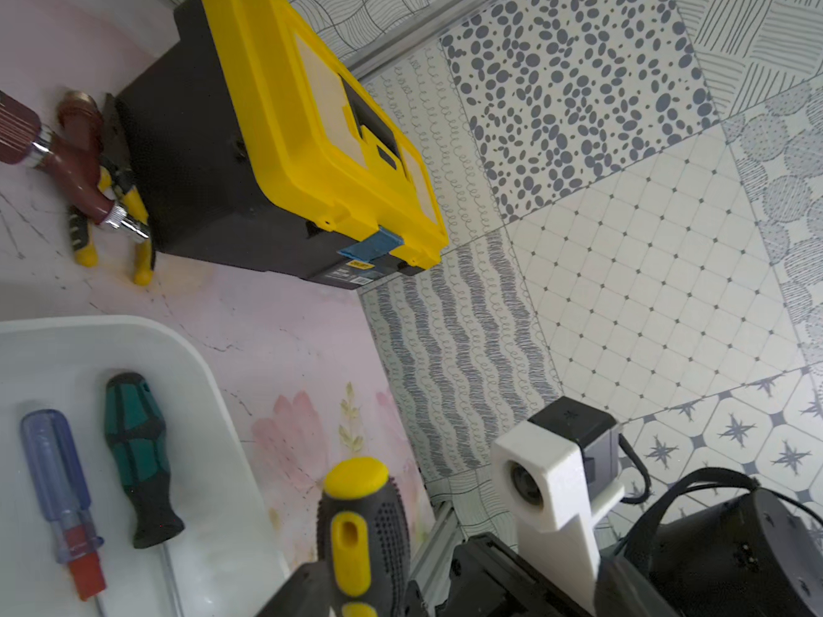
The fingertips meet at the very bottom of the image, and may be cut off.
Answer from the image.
Is the black-and-yellow screwdriver located at <361, 509> on the gripper's line, within 1.2 cm?
Options: Yes | No
No
Along the gripper's pointing direction, how far is the fingertip plane from the black-and-yellow screwdriver located at <361, 509>?
Options: 3.3 cm | 6.2 cm | 1.8 cm | 11.6 cm
1.8 cm
